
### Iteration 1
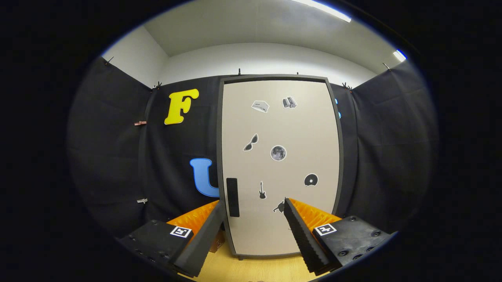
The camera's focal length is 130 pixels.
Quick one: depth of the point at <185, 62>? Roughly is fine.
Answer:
In this image, the depth of the point at <185, 62> is roughly 913mm.
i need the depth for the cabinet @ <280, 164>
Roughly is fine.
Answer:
The picture puts the cabinet @ <280, 164> at a depth of 343mm.
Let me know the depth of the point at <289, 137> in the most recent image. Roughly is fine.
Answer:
Looking through the camera, the point at <289, 137> in the most recent image is about 345mm away.

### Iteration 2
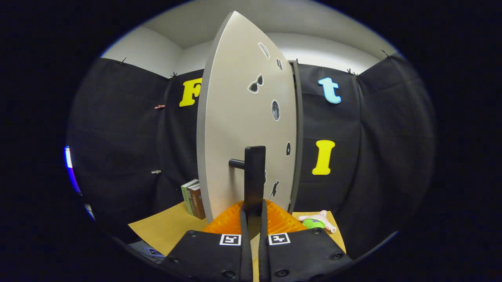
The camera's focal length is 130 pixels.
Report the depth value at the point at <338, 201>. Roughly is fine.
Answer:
The point at <338, 201> appears at a camera distance of 299mm.
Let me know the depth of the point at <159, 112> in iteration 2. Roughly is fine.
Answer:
From the lens, the point at <159, 112> in iteration 2 is about 395mm away.
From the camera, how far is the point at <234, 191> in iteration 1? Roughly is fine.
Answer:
The picture puts the point at <234, 191> in iteration 1 at a depth of 346mm.
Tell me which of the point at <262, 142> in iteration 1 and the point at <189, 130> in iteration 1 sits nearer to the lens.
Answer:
Weighing the point at <262, 142> in iteration 1 against the point at <189, 130> in iteration 1 for camera distance, the nearer is the point at <262, 142> in iteration 1.
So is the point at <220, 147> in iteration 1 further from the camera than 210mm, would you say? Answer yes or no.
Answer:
yes
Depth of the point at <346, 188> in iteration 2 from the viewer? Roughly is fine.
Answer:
From where the picture was taken, the point at <346, 188> in iteration 2 is about 288mm away.
